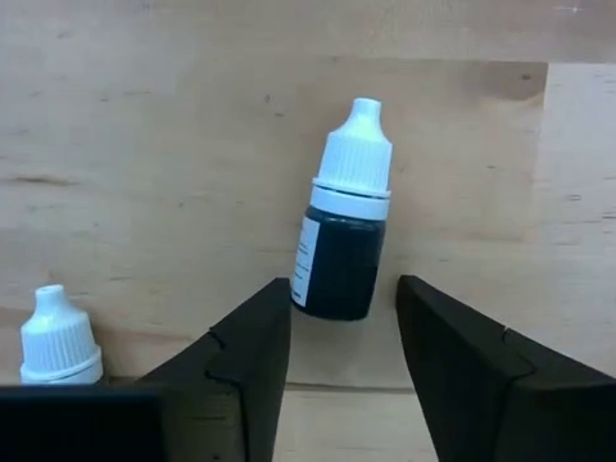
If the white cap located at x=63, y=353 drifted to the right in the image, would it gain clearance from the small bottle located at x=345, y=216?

No

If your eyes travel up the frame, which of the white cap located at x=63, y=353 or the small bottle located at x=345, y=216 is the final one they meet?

The small bottle

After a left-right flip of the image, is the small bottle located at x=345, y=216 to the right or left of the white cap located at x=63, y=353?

Left

